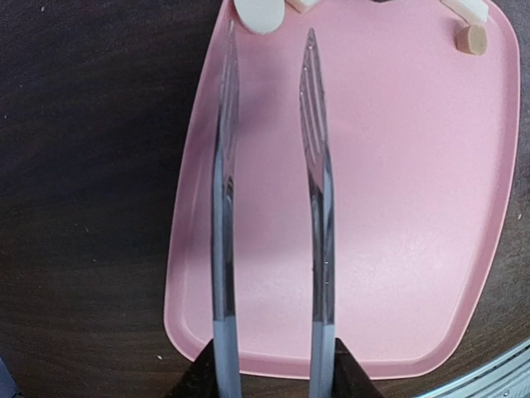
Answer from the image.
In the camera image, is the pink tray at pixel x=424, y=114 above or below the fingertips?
above
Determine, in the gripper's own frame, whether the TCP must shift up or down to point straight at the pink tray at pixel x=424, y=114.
up
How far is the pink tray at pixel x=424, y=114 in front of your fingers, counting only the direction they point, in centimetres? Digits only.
10
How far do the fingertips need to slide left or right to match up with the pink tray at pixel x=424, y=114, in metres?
0.10 to the right
